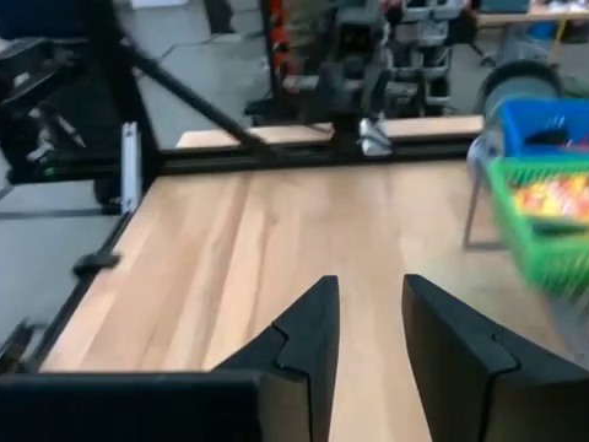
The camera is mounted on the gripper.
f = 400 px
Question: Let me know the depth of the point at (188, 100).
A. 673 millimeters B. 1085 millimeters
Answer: A. 673 millimeters

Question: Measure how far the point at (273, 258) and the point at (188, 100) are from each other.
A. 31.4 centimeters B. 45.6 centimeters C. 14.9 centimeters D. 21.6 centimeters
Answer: A. 31.4 centimeters

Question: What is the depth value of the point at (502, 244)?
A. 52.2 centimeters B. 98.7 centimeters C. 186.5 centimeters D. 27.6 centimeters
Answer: A. 52.2 centimeters

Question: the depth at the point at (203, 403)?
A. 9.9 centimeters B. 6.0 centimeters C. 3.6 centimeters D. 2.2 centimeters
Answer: C. 3.6 centimeters

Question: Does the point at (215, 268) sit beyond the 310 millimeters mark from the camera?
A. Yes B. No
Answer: A. Yes

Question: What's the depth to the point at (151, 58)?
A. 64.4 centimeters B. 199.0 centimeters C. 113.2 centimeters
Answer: A. 64.4 centimeters

